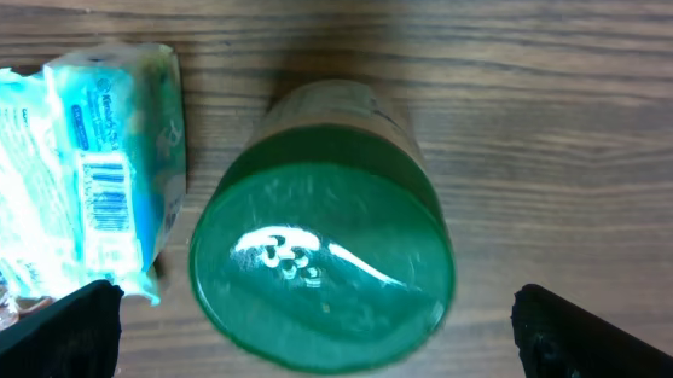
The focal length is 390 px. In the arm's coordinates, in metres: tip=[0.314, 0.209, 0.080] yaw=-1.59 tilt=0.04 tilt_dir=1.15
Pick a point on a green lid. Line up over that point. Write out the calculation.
Green lid: pixel (323, 262)
Where the gripper would land: (325, 296)
Gap right in the image: about 0.000 m
Gap up in the image: about 0.010 m
Image right, in the arm's axes = (cos(yaw), sin(yaw)) = (cos(-1.59), sin(-1.59)) = (-0.019, -1.000)
Image up, in the arm's axes = (-sin(yaw), cos(yaw)) = (1.000, -0.019)
Move = gap right * image right + gap up * image up = 0.000 * (-0.019, -1.000) + 0.010 * (1.000, -0.019) = (0.010, 0.000) m
New position = tip + move = (0.314, 0.209) + (0.010, 0.000) = (0.324, 0.209) m
Distance to move = sqrt(0.010^2 + 0.000^2) = 0.010 m
Lined up before moving (within 0.02 m)? 0.010 < 0.02, so yes
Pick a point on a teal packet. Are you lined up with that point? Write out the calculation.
Teal packet: pixel (92, 168)
Where the gripper would land: (325, 296)
Gap right in the image: about -0.075 m
Gap up in the image: about 0.017 m
Image right, in the arm's axes = (cos(yaw), sin(yaw)) = (cos(-1.59), sin(-1.59)) = (-0.019, -1.000)
Image up, in the arm's axes = (-sin(yaw), cos(yaw)) = (1.000, -0.019)
Move = gap right * image right + gap up * image up = -0.075 * (-0.019, -1.000) + 0.017 * (1.000, -0.019) = (0.018, 0.075) m
New position = tip + move = (0.314, 0.209) + (0.018, 0.075) = (0.332, 0.284) m
Distance to move = sqrt(0.018^2 + 0.075^2) = 0.077 m
Lined up (within 0.02 m)? 0.077 >= 0.02, so no
